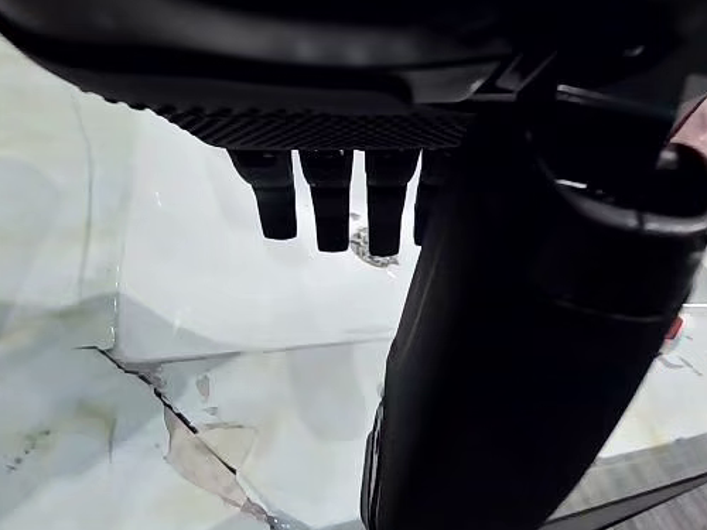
| the surface at (212, 404) to the surface at (48, 400) straight line | 6.2 cm |
| depth at the surface at (406, 171) | 10.9 cm |
| nearest to cam (the surface at (48, 400)|the surface at (259, 324)) | the surface at (48, 400) |
| far object the surface at (645, 523) vs the surface at (212, 404) | the surface at (645, 523) |
| the surface at (67, 351) depth | 20.0 cm |
| sensor-to-surface at (307, 445) distance | 18.5 cm |
